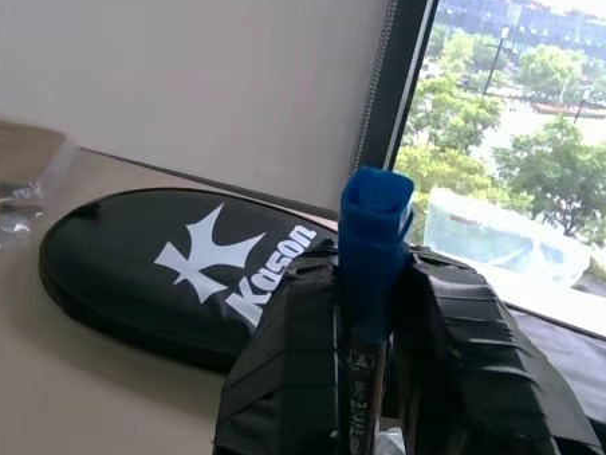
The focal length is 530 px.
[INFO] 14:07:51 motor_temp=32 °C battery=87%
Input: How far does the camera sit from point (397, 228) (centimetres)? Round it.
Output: Roughly 8 cm.
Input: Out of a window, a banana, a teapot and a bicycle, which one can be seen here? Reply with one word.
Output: Window
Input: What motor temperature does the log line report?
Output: The log line reports a motor temperature of 32 °C.
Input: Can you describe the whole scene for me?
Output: A black case with a white logo lies on a pale surface beside a light wall, with clear plastic packaging at the left edge. In the foreground, dark gripper fingers surround an upright object with a bright blue top. On the right, a window looks out on green trees, lamp posts and a building.
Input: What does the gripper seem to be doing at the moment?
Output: It seems to be holding, or closing in on, an upright object with a blue top.
